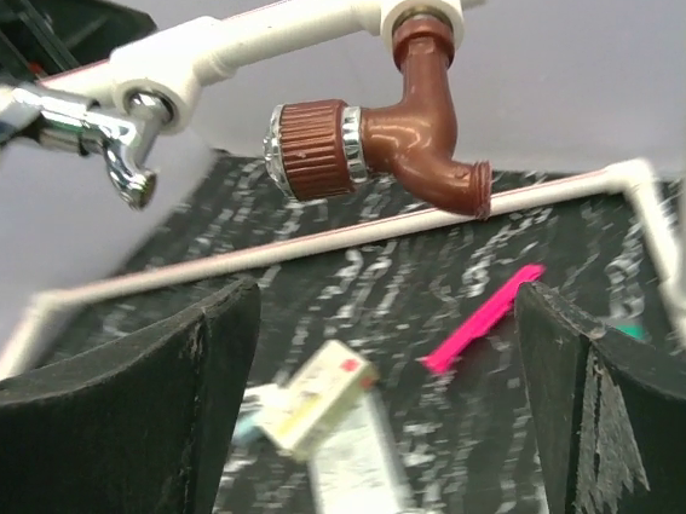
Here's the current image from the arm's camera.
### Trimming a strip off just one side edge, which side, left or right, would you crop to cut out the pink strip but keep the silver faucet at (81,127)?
Right

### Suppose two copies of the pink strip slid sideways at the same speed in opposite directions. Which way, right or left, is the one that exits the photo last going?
Left

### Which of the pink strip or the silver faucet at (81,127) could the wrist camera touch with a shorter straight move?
The silver faucet

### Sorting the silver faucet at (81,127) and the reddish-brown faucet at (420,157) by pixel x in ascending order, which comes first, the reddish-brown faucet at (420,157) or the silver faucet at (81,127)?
The silver faucet

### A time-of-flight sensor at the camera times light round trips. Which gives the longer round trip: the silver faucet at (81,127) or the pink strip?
The pink strip

